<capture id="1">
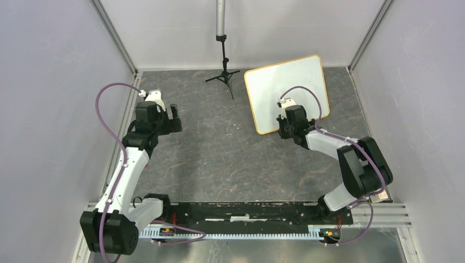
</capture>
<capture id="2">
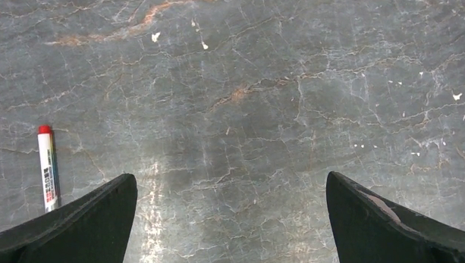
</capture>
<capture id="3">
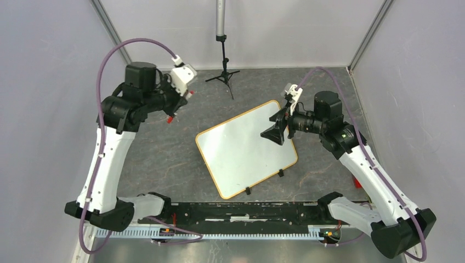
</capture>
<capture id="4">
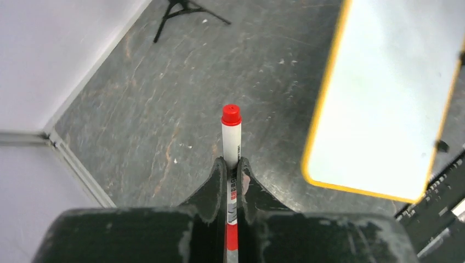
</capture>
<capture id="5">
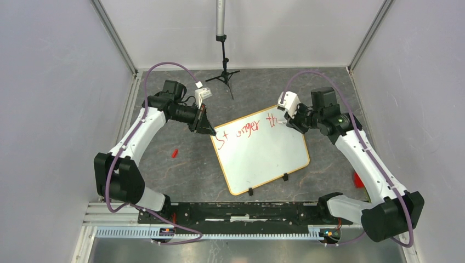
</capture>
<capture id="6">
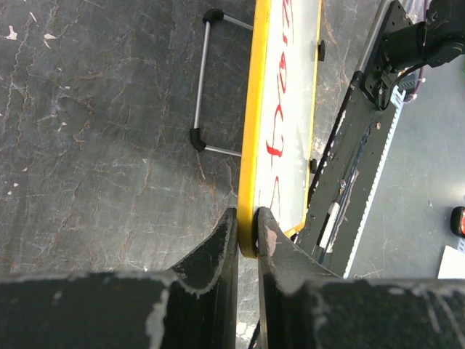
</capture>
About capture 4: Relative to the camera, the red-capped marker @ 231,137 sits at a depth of 122mm.
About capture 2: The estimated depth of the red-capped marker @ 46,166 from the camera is 288mm.
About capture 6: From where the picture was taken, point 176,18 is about 328mm away.
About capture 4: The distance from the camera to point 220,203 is 80mm.
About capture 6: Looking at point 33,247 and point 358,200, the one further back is point 358,200.
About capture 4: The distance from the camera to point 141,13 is 577mm.
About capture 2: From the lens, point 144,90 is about 310mm away.
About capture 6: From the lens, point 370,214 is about 497mm away.
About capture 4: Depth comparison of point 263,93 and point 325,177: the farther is point 263,93.
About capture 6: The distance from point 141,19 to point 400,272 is 558mm.
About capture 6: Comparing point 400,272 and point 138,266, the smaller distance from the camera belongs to point 138,266.
